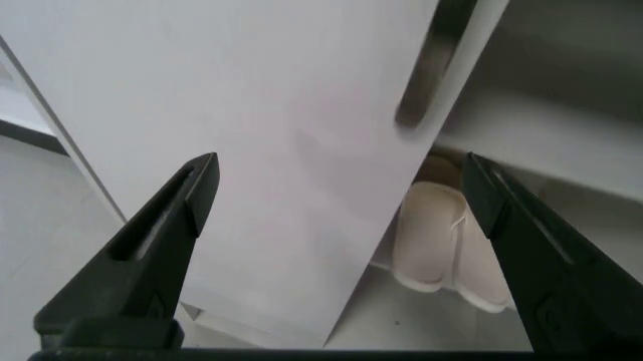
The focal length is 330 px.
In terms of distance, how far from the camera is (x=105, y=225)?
71.1cm

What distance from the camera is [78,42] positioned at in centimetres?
28.5

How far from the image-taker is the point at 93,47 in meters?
0.286

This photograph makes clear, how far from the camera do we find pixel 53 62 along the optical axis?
1.009 ft

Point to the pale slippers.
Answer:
(441, 241)

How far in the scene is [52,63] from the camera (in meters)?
0.308

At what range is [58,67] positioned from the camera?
0.311 m
